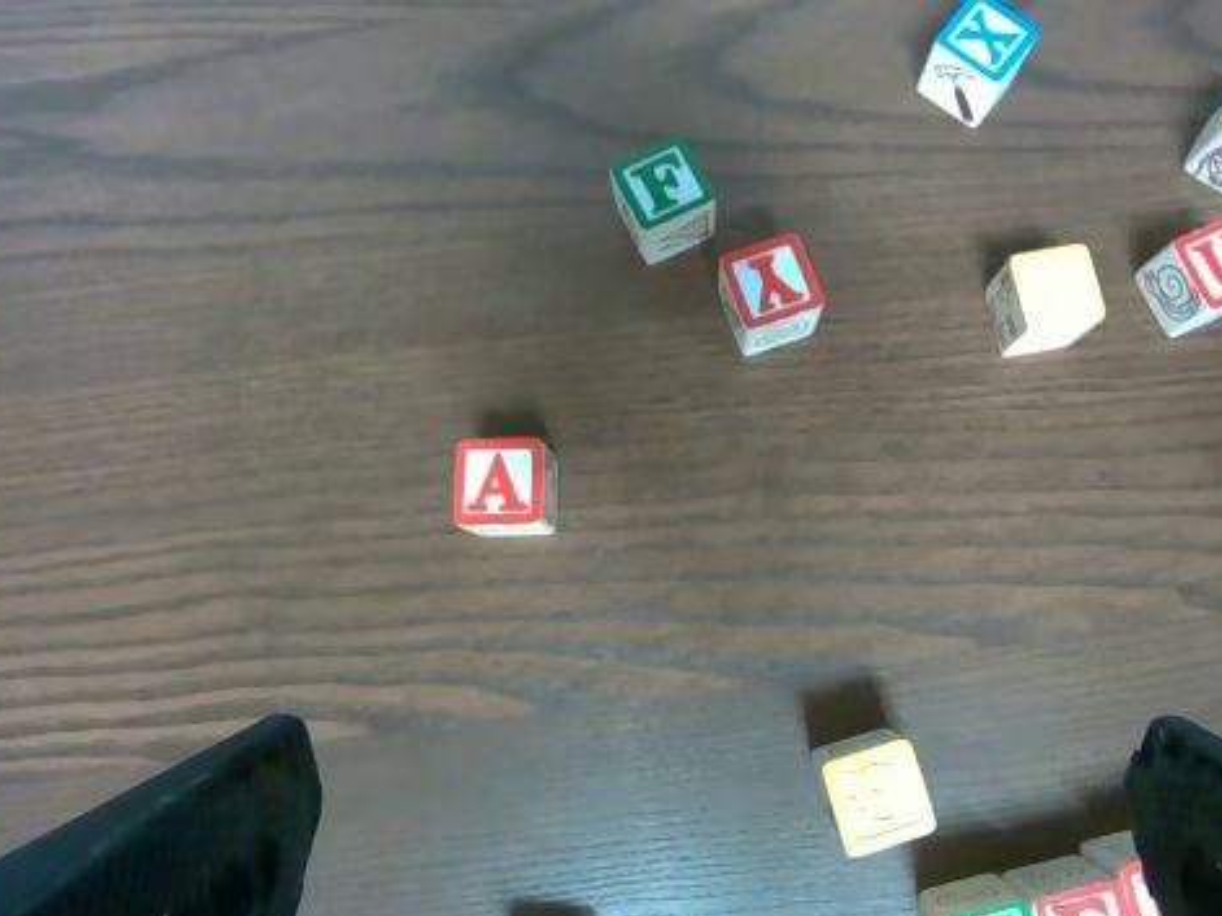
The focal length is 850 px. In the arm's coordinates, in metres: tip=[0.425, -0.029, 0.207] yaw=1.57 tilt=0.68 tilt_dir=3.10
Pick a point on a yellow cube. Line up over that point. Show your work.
Yellow cube: at (870, 764)
Going straight down, the gripper lands at: (695, 693)
Offset right in the picture ≈ 0.056 m
Offset up in the picture ≈ -0.020 m
Picture right, in the arm's axes = (cos(yaw), sin(yaw)) = (cos(1.57), sin(1.57)) = (0.001, 1.000)
Picture up, in the arm's axes = (-sin(yaw), cos(yaw)) = (-1.000, 0.001)
Move = offset right · picture right + offset up · picture up = 0.056 · (0.001, 1.000) + (-0.020) · (-1.000, 0.001) = (0.020, 0.056) m
Goal = tip + move = (0.425, -0.029) + (0.020, 0.056) = (0.445, 0.027) m
Length of the move = √(0.020² + 0.056²) = 0.059 m
Already lined up (within 0.02 m)? 0.059 ≥ 0.02, so no
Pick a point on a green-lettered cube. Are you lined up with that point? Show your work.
Green-lettered cube: at (662, 185)
Going straight down, the gripper lands at: (695, 693)
Offset right in the picture ≈ -0.015 m
Offset up in the picture ≈ 0.182 m
Picture right, in the arm's axes = (cos(yaw), sin(yaw)) = (cos(1.57), sin(1.57)) = (0.001, 1.000)
Picture up, in the arm's axes = (-sin(yaw), cos(yaw)) = (-1.000, 0.001)
Move = offset right · picture right + offset up · picture up = -0.015 · (0.001, 1.000) + 0.182 · (-1.000, 0.001) = (-0.182, -0.015) m
Goal = tip + move = (0.425, -0.029) + (-0.182, -0.015) = (0.243, -0.044) m
Length of the move = √((-0.182)² + (-0.015)²) = 0.183 m
Lined up (within 0.02 m)? 0.183 ≥ 0.02, so no
